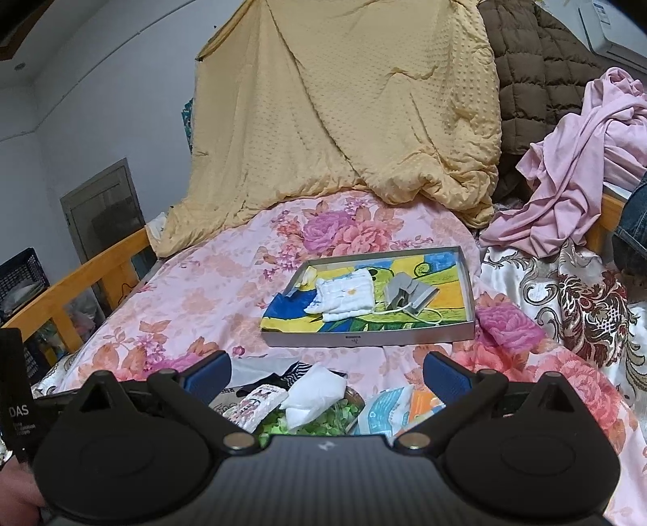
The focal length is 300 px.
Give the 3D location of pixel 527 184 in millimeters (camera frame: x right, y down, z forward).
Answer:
(531, -254, 640)

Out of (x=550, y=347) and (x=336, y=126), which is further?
(x=336, y=126)

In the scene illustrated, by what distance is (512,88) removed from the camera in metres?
0.527

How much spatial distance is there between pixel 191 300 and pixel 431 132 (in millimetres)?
796

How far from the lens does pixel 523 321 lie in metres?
0.360

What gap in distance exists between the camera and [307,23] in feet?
2.836

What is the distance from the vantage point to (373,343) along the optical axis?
454 millimetres

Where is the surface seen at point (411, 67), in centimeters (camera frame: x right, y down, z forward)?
(28.7, -73.1, 81.1)

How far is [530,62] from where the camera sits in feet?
1.524

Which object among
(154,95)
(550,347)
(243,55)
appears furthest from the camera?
(154,95)

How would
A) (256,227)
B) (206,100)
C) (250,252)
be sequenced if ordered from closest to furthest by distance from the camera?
(250,252)
(256,227)
(206,100)

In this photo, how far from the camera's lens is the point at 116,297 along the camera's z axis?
671 mm

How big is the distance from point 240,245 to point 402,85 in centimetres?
74.8

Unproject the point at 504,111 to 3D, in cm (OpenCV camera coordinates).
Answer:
(44.9, -43.1, 57.7)

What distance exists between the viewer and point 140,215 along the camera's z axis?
1516 mm

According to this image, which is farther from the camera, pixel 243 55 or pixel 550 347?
pixel 243 55

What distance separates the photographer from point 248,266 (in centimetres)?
71.2

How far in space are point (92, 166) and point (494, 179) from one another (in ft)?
7.060

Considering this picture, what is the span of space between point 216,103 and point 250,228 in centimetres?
69.9

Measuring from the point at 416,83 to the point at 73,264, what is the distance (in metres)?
2.623

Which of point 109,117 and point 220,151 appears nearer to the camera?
point 220,151

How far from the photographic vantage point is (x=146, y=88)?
3.761 ft

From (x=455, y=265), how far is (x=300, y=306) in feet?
1.077
